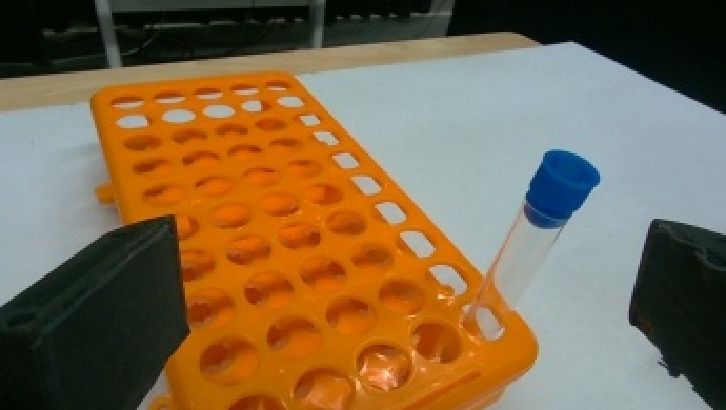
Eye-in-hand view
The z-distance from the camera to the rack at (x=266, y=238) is 0.190m.
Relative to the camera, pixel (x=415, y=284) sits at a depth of 0.184m.
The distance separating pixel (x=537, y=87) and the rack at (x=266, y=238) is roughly 0.398m.
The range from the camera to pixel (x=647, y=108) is 0.487m.
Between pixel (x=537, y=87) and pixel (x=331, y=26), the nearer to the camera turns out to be pixel (x=537, y=87).
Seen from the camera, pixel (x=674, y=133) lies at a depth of 0.447m.
